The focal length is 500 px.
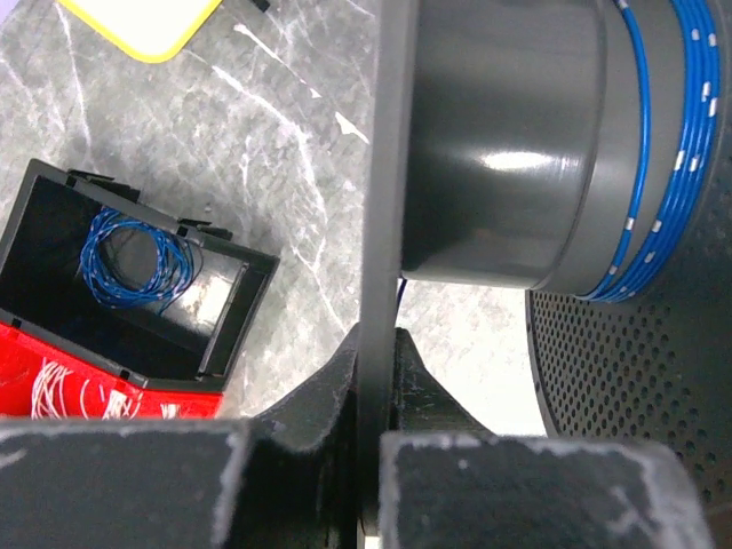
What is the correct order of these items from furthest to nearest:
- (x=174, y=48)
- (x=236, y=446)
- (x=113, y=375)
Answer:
(x=174, y=48) → (x=113, y=375) → (x=236, y=446)

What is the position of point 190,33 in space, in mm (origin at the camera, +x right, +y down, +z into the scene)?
(-140, -193, 406)

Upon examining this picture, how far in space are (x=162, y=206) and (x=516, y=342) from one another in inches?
12.74

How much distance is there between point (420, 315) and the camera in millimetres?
413

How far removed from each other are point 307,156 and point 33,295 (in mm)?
242

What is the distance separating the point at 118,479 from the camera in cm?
3.3

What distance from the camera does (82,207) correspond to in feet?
1.377

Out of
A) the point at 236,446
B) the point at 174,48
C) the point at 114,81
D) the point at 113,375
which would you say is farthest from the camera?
the point at 114,81

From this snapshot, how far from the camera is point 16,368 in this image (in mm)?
422

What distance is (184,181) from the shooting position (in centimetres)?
43.6

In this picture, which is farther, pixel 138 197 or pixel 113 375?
pixel 138 197

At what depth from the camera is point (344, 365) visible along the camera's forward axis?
10.9 centimetres

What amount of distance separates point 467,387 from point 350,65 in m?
0.284

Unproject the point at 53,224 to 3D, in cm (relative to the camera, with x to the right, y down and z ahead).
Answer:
(-24.2, -3.9, 40.1)

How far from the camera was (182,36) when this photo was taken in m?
0.404

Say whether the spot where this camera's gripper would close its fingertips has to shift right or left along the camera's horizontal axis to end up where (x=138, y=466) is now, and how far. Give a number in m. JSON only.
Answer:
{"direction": "left", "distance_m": 0.021}

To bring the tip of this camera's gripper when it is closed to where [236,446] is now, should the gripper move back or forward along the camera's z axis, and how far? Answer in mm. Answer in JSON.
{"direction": "back", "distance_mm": 115}

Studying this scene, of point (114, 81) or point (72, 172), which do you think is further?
point (114, 81)

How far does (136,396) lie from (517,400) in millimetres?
295

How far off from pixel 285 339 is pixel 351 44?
253 millimetres

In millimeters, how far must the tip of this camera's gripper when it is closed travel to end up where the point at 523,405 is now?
299

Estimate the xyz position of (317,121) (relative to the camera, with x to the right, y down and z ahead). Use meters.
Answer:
(-0.040, -0.128, 0.417)

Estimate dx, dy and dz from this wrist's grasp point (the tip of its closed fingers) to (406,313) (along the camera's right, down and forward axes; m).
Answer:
(0.029, 0.015, 0.265)

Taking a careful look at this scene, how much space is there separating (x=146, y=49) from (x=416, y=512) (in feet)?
1.472

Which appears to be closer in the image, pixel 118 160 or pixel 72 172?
pixel 72 172

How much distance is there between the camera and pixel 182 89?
43.2 cm

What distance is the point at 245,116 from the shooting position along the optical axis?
0.426 metres
